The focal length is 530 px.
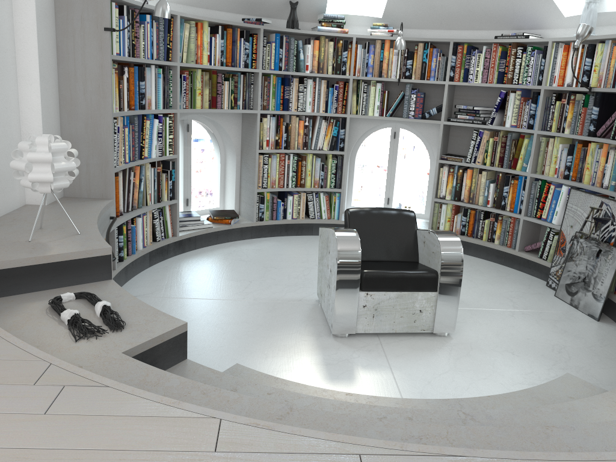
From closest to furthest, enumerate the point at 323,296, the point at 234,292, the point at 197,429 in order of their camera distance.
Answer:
the point at 197,429 → the point at 323,296 → the point at 234,292

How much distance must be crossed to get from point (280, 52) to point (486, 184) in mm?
2351

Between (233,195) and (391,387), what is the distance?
320cm

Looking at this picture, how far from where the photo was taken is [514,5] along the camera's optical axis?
15.6ft

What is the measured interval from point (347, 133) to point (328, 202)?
0.74 metres

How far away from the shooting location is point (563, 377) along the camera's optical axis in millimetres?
2728

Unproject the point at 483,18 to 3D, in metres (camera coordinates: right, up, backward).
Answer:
(1.67, 1.86, -5.07)

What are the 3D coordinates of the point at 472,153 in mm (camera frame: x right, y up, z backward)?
(1594, 594, -5165)

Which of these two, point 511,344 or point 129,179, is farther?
point 129,179

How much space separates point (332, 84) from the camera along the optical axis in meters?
5.50

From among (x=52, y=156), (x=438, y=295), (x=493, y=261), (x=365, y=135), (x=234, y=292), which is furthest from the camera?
(x=365, y=135)

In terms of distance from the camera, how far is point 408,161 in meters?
30.7

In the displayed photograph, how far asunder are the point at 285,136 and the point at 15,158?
2.99 meters

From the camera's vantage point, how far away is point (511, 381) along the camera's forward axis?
3.00 metres

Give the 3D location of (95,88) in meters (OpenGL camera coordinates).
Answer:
(-1.40, 0.84, -3.53)

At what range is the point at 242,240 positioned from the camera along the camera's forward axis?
533cm

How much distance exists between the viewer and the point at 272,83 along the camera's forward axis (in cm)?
519

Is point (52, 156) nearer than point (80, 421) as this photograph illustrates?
No

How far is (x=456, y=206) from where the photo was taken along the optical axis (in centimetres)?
540

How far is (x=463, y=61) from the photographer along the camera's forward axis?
507cm

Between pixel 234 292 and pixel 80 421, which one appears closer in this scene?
pixel 80 421

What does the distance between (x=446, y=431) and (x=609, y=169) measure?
3248 mm

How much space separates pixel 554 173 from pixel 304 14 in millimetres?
2818
